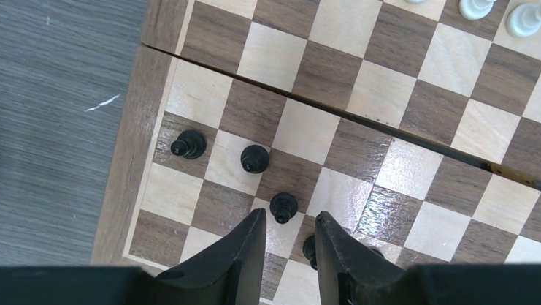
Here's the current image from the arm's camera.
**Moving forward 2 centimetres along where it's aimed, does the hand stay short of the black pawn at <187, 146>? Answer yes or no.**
Yes

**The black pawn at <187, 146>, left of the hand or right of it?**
Left

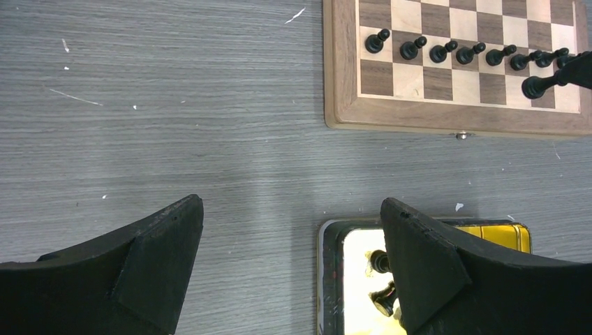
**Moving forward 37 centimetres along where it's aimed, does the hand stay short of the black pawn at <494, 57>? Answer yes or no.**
No

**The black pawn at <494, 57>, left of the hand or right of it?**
Right

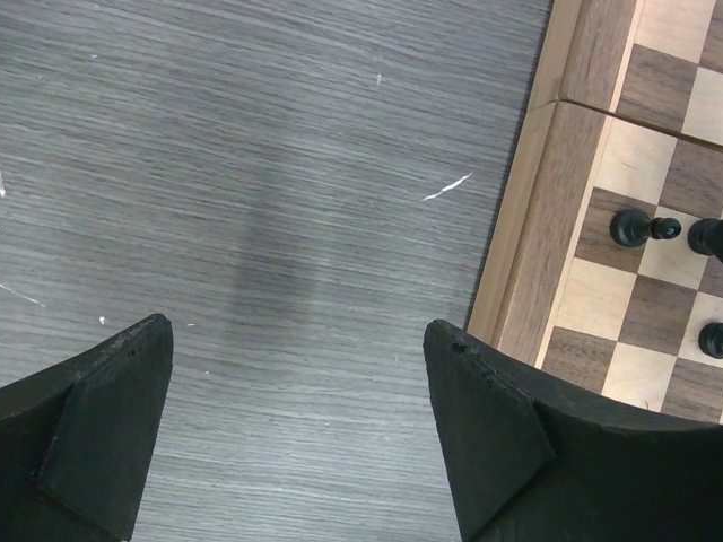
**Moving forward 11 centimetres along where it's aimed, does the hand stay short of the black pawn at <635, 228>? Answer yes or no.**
No

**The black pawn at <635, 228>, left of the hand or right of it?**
Right

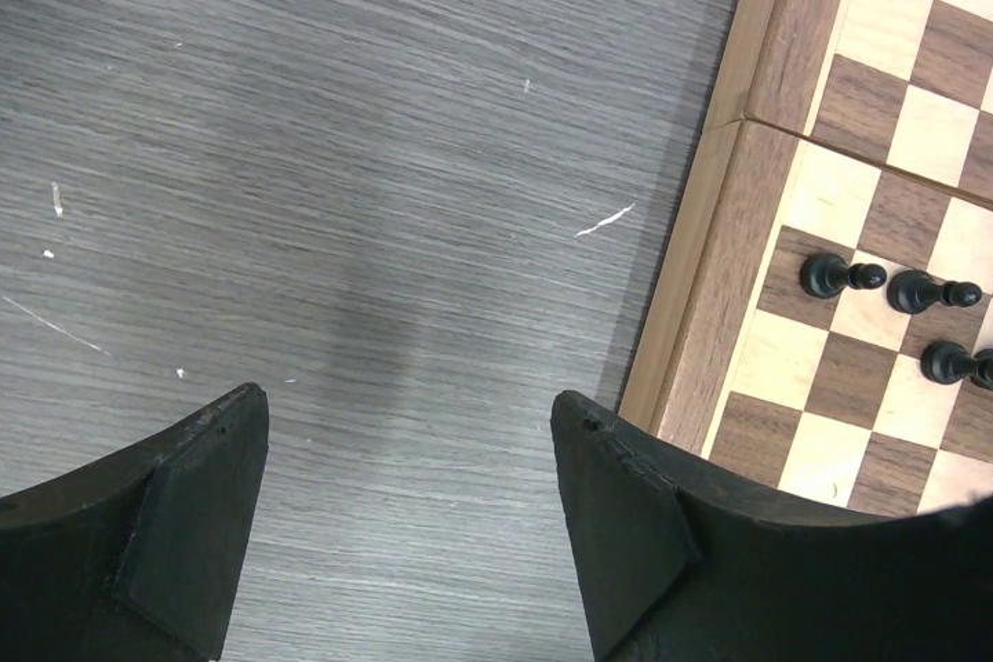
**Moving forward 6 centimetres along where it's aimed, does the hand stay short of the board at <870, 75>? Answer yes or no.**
Yes

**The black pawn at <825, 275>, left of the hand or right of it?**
Right

